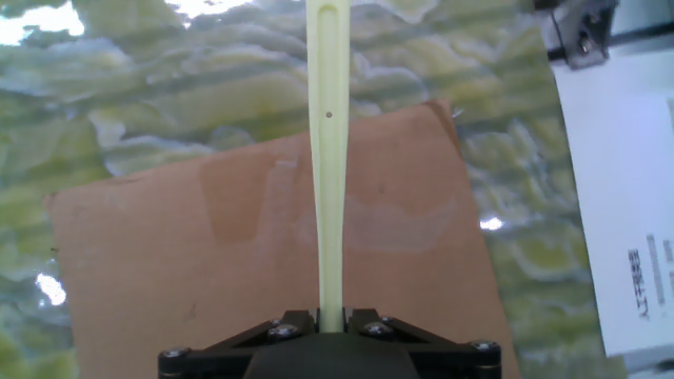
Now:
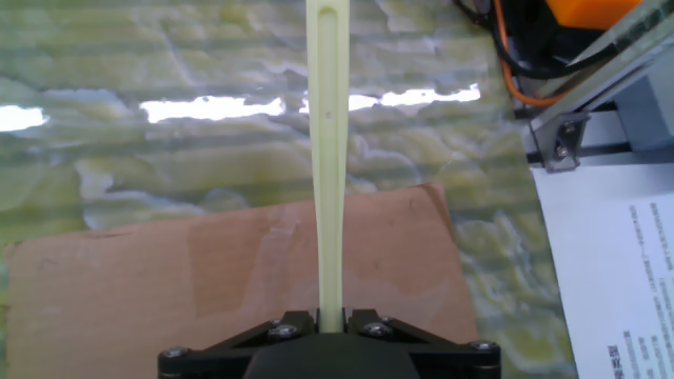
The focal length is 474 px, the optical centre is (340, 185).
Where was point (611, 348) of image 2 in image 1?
[631, 253]
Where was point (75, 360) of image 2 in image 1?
[119, 291]
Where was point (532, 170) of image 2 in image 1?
[553, 68]
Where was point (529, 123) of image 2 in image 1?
[551, 14]
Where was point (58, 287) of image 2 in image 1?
[94, 231]
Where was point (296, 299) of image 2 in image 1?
[305, 226]
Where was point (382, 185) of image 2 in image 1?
[386, 106]
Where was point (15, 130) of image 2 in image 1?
[29, 88]
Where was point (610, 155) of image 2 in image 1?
[647, 40]
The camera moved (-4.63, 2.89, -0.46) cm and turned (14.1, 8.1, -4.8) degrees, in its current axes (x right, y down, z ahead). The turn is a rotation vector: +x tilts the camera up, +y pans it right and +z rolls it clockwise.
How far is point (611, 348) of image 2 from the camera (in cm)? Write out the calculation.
In image 1: (631, 253)
Lens distortion: small
With the camera's turn undone = (631, 253) rotated by (-14.1, -8.1, 4.8) degrees = (551, 391)
Disparity in x = 551 - 611 = -60 px
Pixels from centre = 551 - 340 = 211 px
Depth = (focal length * move right - pixels from centre * move ahead) / disparity = (474 * (-4.63) - 211 * (-0.46)) / (-60) = (-2194.62 - (-97.06)) / (-60) = -2097.56 / (-60) = 35.0 cm
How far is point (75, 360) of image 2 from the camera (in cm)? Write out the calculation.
In image 1: (119, 291)
Lens distortion: small
With the camera's turn undone = (119, 291) rotated by (-14.1, -8.1, 4.8) degrees = (-10, 413)
Disparity in x = -10 - 75 = -85 px
Pixels from centre = -10 - 340 = -350 px
Depth = (focal length * move right - pixels from centre * move ahead) / disparity = (474 * (-4.63) - (-350) * (-0.46)) / (-85) = (-2194.62 - 161) / (-85) = -2355.62 / (-85) = 27.7 cm
